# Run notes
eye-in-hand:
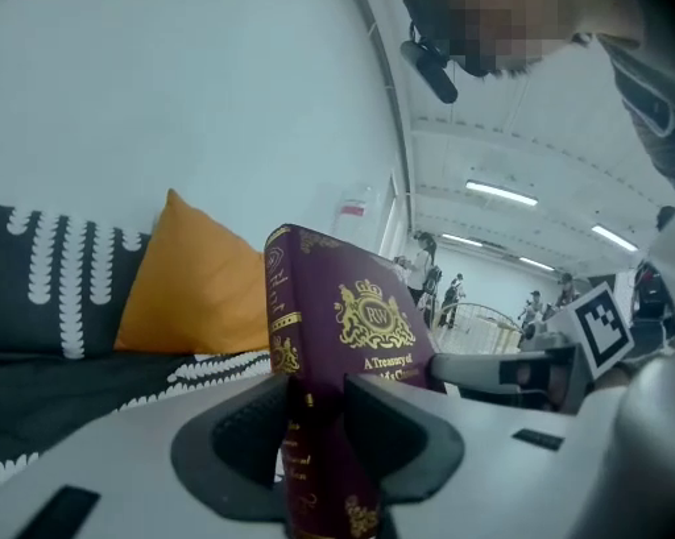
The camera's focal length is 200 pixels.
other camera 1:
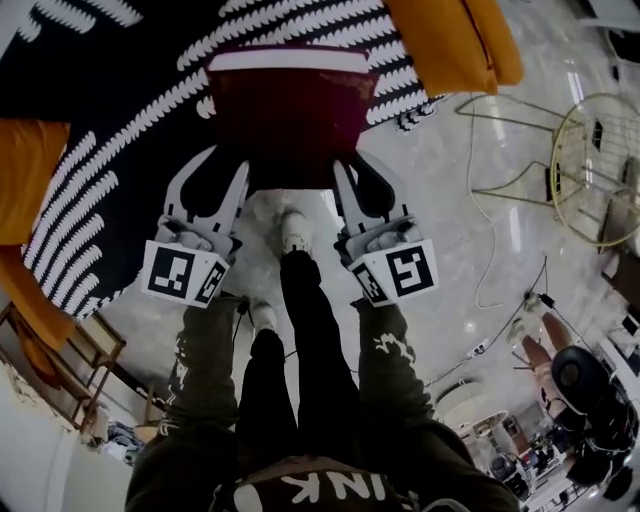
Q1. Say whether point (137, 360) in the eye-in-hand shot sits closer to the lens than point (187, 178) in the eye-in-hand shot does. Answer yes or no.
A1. yes

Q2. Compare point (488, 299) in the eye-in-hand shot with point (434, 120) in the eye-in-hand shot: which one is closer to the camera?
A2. point (434, 120) in the eye-in-hand shot

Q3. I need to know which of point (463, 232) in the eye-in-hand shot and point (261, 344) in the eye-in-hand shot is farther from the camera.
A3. point (463, 232) in the eye-in-hand shot

